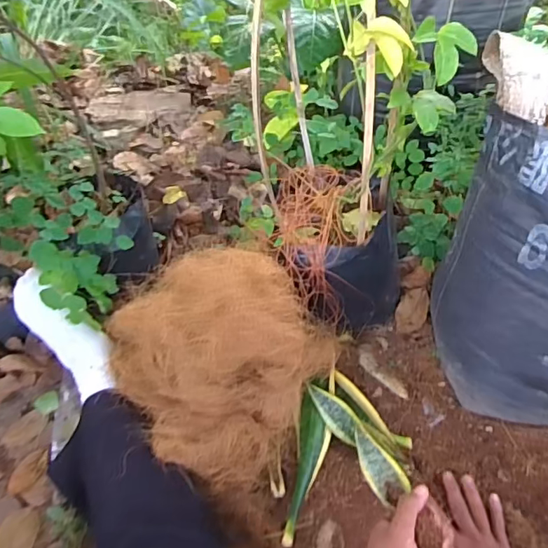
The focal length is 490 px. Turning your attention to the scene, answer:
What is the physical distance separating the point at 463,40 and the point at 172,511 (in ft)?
2.25

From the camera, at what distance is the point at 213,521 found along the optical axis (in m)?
0.67

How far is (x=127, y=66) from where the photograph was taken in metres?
1.62

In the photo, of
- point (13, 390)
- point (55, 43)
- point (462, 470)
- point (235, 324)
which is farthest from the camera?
point (55, 43)

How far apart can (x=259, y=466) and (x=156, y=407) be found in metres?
0.17

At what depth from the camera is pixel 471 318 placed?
0.73 meters

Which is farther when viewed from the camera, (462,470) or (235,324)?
(462,470)

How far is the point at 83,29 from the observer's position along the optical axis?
1.83 metres

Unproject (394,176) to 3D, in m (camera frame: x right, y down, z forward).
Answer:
(0.256, -0.205, 1.045)

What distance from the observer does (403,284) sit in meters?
0.93

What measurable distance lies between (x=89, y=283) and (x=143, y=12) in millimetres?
1516

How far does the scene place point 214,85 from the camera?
1.62 meters

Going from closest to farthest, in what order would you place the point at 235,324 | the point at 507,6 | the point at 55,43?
the point at 235,324, the point at 507,6, the point at 55,43

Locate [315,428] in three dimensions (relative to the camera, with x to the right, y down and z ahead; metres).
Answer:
(0.063, 0.232, 0.742)

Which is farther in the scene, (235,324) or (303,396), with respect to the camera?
(303,396)

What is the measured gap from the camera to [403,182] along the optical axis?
1042 millimetres

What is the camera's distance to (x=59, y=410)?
802mm

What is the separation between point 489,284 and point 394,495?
315mm

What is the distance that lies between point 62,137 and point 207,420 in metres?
0.89

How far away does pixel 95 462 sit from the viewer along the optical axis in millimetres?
702

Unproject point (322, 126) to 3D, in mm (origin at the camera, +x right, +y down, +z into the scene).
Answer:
(93, -281, 942)

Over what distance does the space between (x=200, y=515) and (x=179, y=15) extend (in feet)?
6.15
